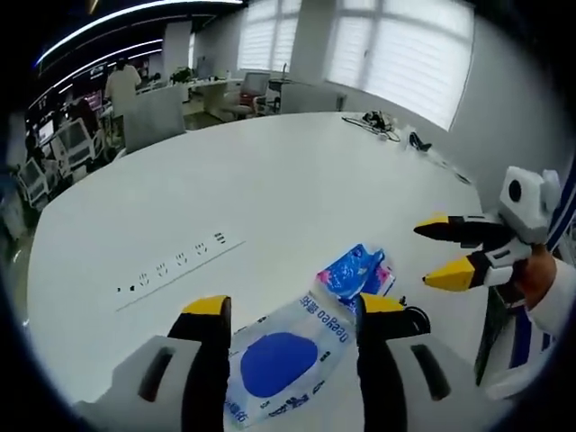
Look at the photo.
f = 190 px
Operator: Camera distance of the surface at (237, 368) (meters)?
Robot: 0.171 m
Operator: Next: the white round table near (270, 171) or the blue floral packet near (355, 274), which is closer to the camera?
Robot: the blue floral packet
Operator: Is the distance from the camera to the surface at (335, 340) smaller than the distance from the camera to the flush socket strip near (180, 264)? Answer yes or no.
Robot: yes
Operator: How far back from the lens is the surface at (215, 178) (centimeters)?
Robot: 45.4 cm
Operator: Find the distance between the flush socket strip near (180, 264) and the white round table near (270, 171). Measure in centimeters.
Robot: 33.5 cm
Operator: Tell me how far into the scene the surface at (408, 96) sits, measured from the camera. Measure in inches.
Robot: 57.3 in
